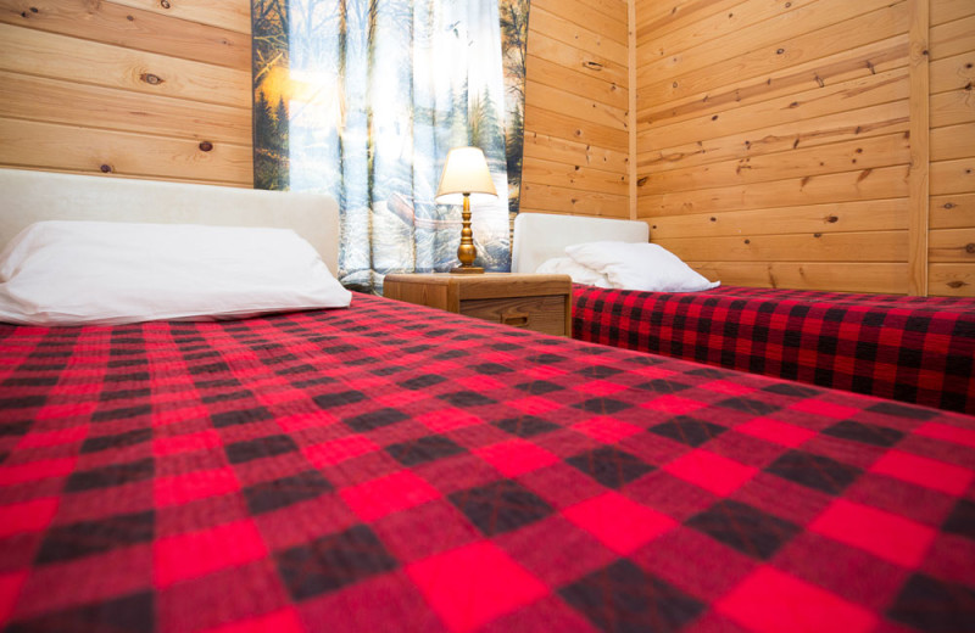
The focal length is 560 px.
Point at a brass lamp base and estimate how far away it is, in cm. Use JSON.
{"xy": [467, 245], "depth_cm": 222.7}
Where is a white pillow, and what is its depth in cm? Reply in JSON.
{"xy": [639, 267], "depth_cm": 216.6}
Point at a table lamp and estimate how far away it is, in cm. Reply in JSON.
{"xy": [466, 184], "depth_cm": 214.0}
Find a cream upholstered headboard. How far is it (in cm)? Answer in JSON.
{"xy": [564, 234], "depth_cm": 264.5}
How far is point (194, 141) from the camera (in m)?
1.921
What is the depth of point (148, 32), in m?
1.831
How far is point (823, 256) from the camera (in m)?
2.417
